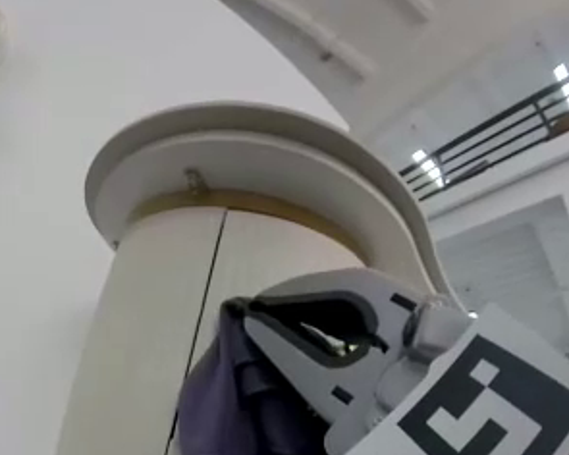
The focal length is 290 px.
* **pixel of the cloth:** column 220, row 405
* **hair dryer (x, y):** not visible
